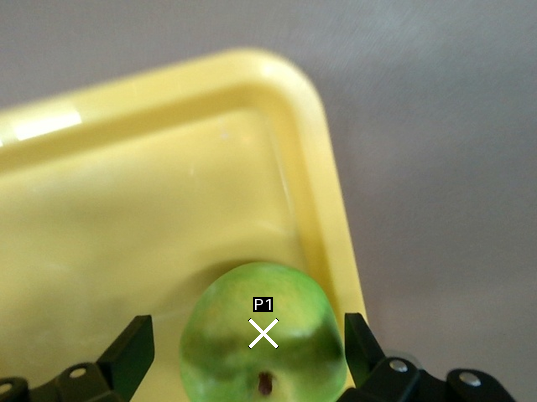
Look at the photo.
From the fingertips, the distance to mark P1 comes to 2.5 centimetres.
